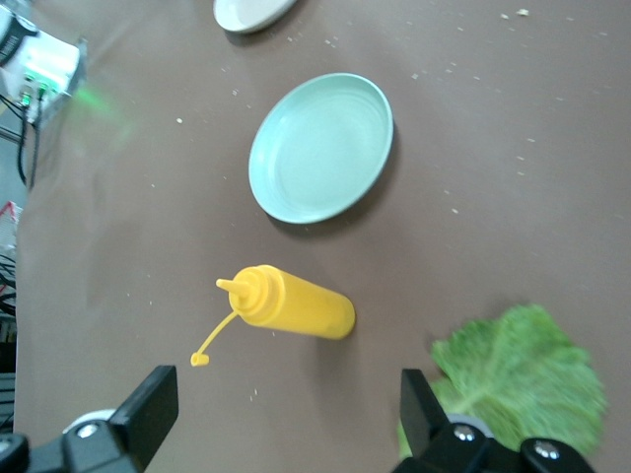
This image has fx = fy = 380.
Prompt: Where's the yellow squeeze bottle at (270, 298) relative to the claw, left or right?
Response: Left.

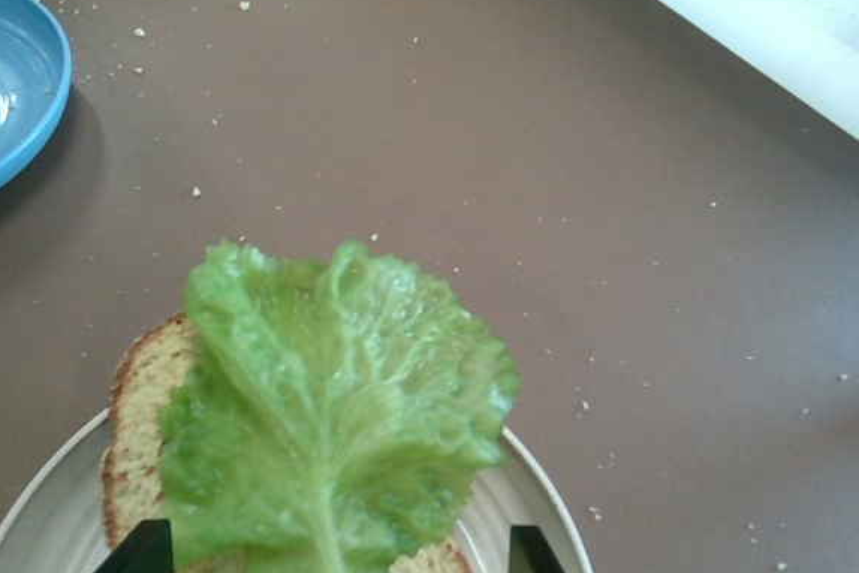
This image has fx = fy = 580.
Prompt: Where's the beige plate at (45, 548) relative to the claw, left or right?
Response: Left.

